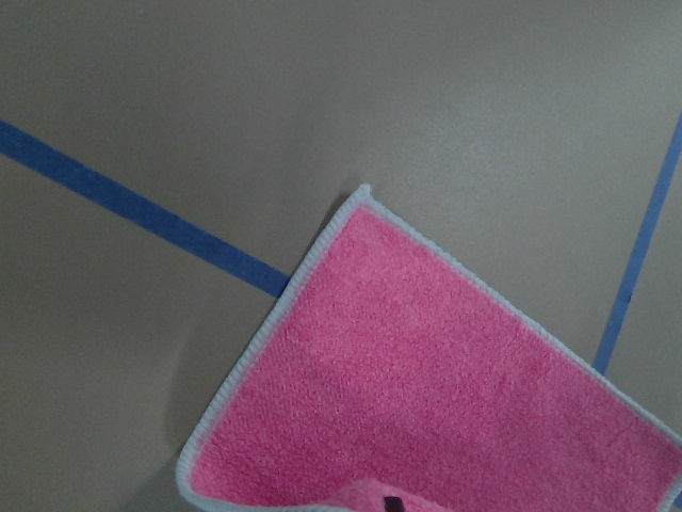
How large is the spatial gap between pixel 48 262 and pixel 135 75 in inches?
3.08

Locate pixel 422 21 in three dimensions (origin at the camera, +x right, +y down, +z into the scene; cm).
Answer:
(3.9, -11.2, 23.5)

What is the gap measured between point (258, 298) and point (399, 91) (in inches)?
4.53

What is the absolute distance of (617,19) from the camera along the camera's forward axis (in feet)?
0.907

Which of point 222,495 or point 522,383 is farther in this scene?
point 522,383

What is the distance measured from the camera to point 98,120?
0.612 ft

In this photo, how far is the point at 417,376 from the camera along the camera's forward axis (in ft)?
0.745

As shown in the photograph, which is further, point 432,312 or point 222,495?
point 432,312

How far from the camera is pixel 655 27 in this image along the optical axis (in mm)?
286

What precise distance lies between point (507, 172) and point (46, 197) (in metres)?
0.205

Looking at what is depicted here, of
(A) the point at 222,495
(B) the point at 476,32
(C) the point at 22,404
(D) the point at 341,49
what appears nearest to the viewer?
(C) the point at 22,404

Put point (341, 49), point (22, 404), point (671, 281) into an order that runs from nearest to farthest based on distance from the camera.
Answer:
point (22, 404), point (341, 49), point (671, 281)

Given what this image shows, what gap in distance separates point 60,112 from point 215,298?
0.089 meters

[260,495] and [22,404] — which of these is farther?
[260,495]

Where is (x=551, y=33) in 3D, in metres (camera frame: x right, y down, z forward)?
(0.111, -0.119, 0.261)

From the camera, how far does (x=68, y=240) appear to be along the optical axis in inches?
7.16

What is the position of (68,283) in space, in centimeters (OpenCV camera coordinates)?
(-10.0, 0.9, 18.2)

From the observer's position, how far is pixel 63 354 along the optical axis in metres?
0.180

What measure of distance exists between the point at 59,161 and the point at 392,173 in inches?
5.35

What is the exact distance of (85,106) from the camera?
185mm

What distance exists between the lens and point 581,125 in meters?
0.266

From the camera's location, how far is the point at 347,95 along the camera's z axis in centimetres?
22.2

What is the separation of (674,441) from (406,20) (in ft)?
0.900
